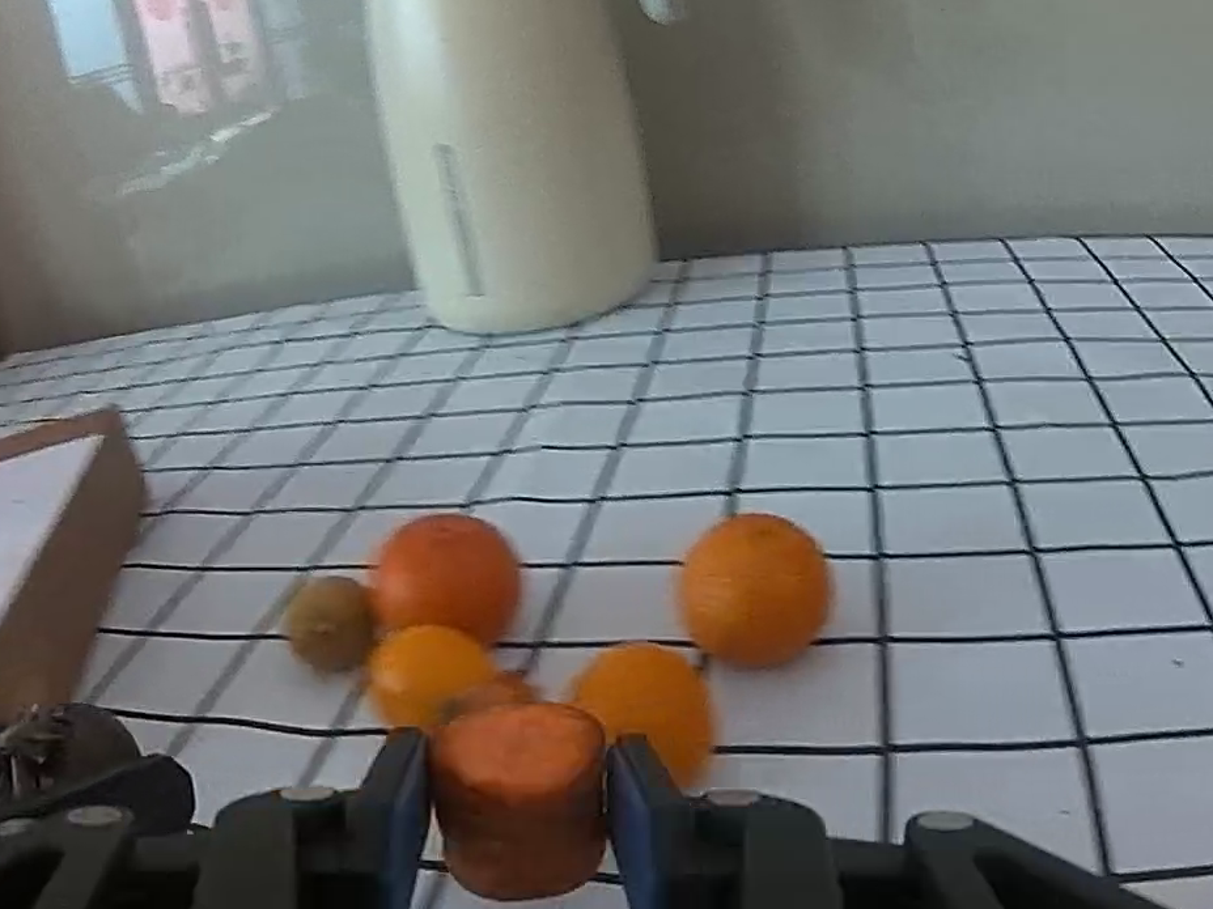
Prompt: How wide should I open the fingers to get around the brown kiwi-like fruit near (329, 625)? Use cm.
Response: Approx. 2.6 cm

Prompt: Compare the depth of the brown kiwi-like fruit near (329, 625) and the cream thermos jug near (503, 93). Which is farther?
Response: The cream thermos jug

